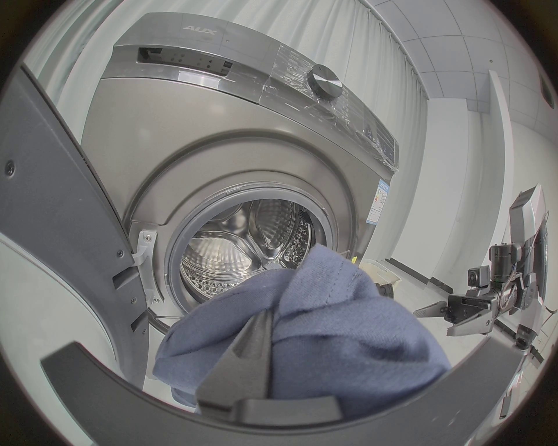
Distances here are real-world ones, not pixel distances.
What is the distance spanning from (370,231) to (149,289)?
0.489m

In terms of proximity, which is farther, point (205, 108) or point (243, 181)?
point (243, 181)

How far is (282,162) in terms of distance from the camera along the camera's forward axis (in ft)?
0.683

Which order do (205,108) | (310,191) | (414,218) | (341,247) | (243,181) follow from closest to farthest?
(205,108)
(243,181)
(310,191)
(341,247)
(414,218)

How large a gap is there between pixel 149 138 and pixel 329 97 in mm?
237

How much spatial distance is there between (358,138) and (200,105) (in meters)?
0.255

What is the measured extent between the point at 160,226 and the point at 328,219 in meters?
0.274

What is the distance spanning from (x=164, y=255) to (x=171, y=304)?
0.096 m

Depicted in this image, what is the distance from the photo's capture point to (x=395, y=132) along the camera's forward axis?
1.170m

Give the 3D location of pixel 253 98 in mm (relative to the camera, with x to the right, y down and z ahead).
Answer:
(-30, -149, 149)

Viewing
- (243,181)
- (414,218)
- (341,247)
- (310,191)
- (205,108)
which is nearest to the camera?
(205,108)

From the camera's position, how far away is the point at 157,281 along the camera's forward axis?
7.04 inches

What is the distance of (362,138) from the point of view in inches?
9.24

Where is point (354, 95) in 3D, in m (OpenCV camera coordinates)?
(0.145, -0.238, 0.213)

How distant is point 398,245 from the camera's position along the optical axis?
198.4 centimetres

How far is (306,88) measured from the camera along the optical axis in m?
0.163

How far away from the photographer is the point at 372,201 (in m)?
0.321

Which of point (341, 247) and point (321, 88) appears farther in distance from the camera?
point (341, 247)

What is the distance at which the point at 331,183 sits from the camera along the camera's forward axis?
257 millimetres

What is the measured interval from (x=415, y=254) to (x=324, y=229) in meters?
2.476

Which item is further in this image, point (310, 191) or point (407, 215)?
point (407, 215)

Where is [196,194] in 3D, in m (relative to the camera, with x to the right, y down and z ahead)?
(-0.101, -0.035, 0.173)

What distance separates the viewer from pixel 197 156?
0.158 m
